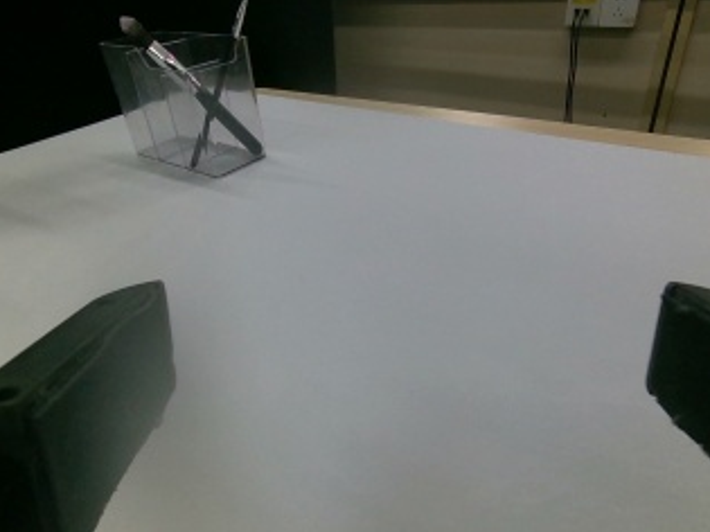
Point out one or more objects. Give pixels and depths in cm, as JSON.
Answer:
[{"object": "organizer", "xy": [188, 111], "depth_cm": 38.3}]

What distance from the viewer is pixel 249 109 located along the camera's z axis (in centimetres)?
40.8

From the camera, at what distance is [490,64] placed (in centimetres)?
144.5

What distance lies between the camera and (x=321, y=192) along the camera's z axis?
0.369 meters

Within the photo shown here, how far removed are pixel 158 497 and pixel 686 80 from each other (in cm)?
149.5

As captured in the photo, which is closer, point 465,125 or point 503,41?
point 465,125

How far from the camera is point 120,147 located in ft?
1.624

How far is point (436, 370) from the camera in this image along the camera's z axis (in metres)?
0.209

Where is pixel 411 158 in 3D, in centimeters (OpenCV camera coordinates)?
(4.7, -8.9, 40.7)

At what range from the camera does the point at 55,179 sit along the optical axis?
43.9 centimetres

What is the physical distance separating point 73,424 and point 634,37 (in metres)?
1.514

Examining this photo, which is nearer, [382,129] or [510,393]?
[510,393]

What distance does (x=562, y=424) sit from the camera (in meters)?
0.180

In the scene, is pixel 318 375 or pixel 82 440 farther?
pixel 318 375

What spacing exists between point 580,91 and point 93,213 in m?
1.364

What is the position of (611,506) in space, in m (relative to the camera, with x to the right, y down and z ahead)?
(0.082, 0.076, 0.153)

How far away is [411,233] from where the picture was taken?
307 millimetres

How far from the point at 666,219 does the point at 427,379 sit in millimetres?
197
